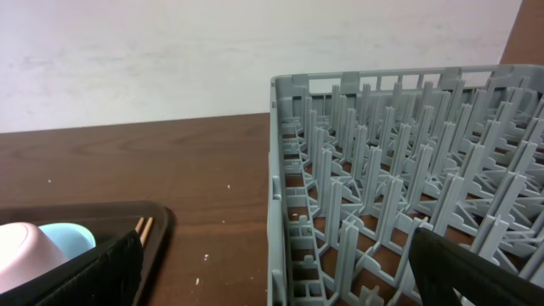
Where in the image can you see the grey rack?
[408, 171]

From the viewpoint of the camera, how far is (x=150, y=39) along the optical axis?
53.4 centimetres

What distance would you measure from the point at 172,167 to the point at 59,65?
346 mm

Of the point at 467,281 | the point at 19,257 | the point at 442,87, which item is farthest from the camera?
the point at 442,87

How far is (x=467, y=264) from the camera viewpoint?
6.9 centimetres

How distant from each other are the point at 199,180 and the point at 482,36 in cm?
63.1

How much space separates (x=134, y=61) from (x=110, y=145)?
0.576 feet

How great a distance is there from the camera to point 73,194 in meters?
0.40

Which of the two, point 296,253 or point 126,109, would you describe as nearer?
point 296,253

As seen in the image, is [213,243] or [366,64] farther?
[366,64]

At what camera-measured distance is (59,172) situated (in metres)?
0.46

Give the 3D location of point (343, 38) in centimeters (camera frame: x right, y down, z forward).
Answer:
(14.9, -22.7, 55.1)

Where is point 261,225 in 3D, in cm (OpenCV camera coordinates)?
(-1.0, 8.9, 33.3)

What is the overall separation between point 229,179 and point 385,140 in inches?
9.38

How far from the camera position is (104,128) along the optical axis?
0.60m

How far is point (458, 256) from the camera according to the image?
2.84 inches

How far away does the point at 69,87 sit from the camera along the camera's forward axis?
1.876ft

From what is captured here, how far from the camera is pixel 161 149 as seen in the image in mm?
507
